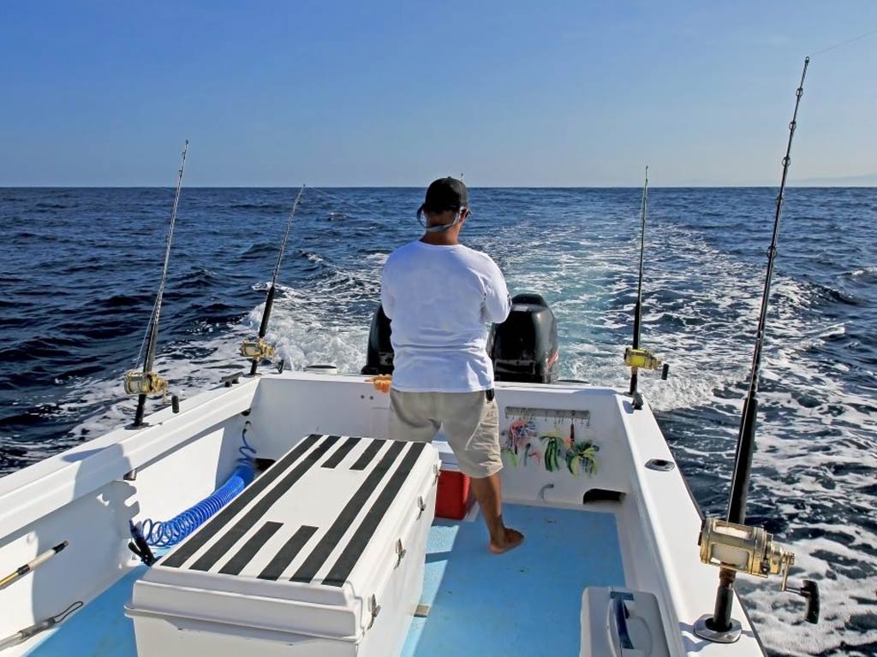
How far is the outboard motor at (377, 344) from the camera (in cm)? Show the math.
Opposite edges: (381, 305), (367, 374)
True size ≈ 35.3 cm
Size in the image = sqrt((381 - 367)^2 + (374 - 305)^2) = 70 px
Focal length ≈ 660 px
Distance = focal length * true size / size in the image = 660 * 35.3 / 70 = 332.8 cm
